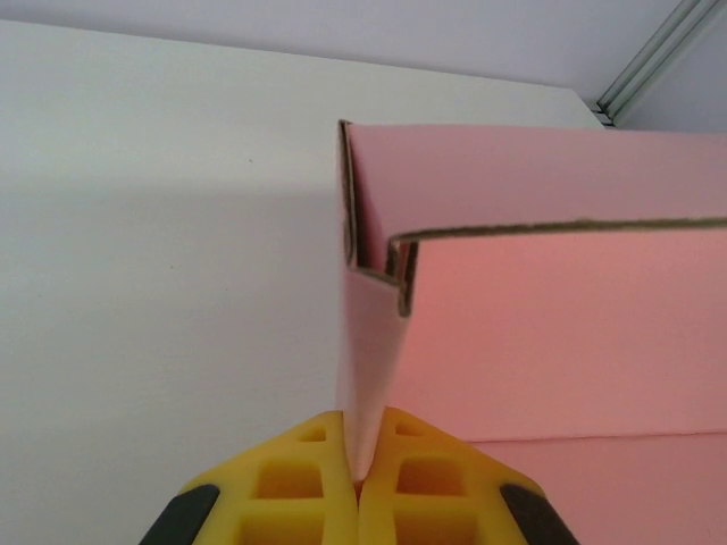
- the surface at (111, 131) observed depth (m): 0.351
- nearest to cam (the raised back wall at (544, 328)|the surface at (317, 120)): raised back wall at (544, 328)
- the surface at (241, 61) depth from viewpoint (m): 0.455
- farther from viewpoint the surface at (108, 397) vs the surface at (721, 424): surface at (108, 397)
- the surface at (620, 28) z-depth (m): 0.611
- sensor-to-surface at (621, 517) distance (m): 0.159
- range the surface at (111, 131) to the surface at (621, 517) (m): 0.403
